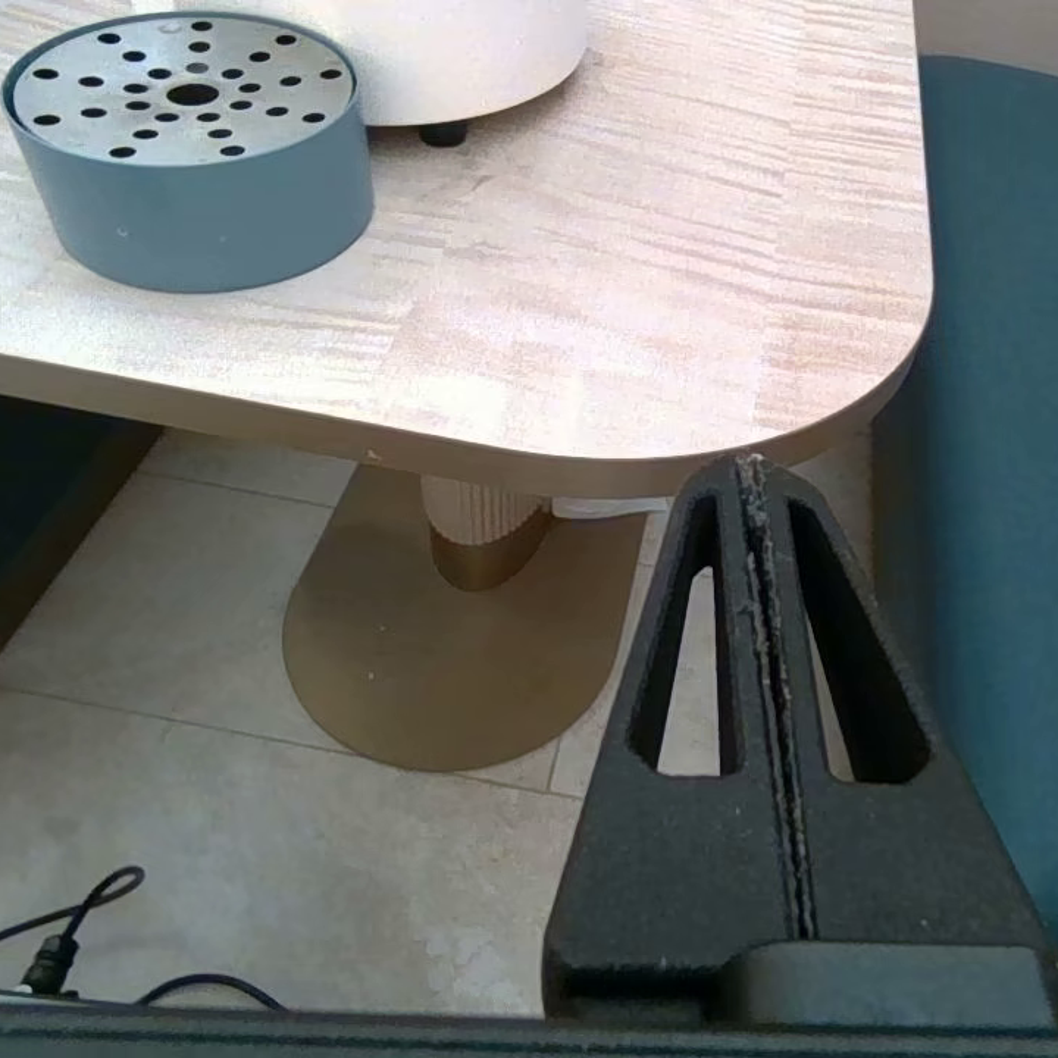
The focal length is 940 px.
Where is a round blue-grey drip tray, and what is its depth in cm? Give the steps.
Pixel: (180, 108)
Edges: (33, 174), (363, 127)
Apparent size = sqrt((363 - 33)^2 + (174 - 127)^2) = 333 px
Real size ≈ 11.1 cm
Depth = focal length * real size / apparent size = 940 * 11.1 / 333 = 31.3 cm
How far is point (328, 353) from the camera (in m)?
0.33
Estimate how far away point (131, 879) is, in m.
0.90
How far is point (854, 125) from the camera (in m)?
0.48
